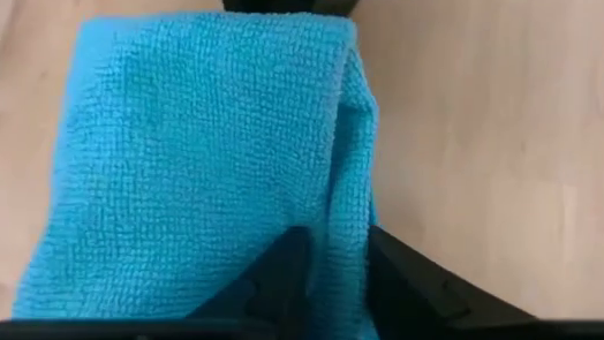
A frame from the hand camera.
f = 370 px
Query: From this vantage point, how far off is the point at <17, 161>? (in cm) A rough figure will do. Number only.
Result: 15
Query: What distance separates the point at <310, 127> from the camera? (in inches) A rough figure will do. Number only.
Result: 4
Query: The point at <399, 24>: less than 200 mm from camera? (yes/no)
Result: Yes.
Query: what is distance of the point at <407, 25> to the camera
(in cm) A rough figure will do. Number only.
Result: 14
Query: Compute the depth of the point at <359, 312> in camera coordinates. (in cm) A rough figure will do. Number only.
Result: 10
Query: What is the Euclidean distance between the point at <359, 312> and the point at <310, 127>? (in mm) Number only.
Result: 52
